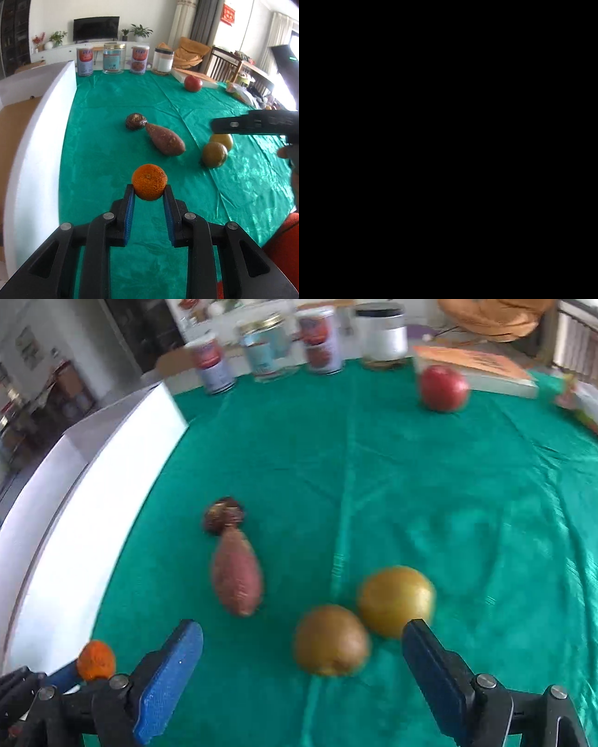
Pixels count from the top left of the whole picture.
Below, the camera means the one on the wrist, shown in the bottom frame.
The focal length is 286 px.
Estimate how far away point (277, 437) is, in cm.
33.7
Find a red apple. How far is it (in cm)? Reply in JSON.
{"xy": [443, 389], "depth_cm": 26.5}
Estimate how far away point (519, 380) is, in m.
0.279
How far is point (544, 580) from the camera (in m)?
0.167
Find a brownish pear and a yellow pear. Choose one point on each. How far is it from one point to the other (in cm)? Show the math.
Brownish pear: at (332, 640), depth ≈ 15.0 cm
Yellow pear: at (396, 600), depth ≈ 15.5 cm
Difference across the image ≈ 4.3 cm
Depth difference = 15.5 - 15.0 = 0.5 cm
Straight-line distance = sqrt(difference across the image^2 + depth difference^2) = sqrt(4.3^2 + 0.5^2) = 4.3 cm
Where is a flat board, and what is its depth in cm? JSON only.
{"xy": [477, 366], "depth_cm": 30.0}
